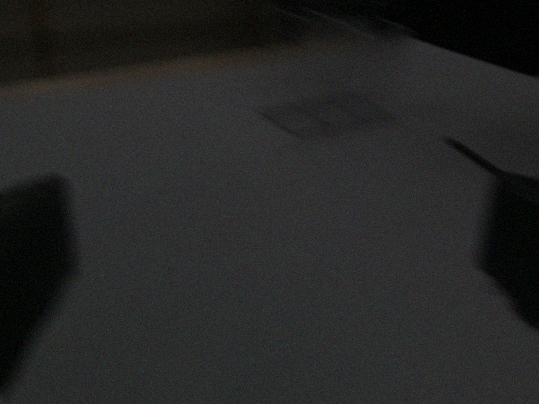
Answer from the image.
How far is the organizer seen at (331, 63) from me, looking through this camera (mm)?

361 mm

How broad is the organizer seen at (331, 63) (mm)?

132 mm

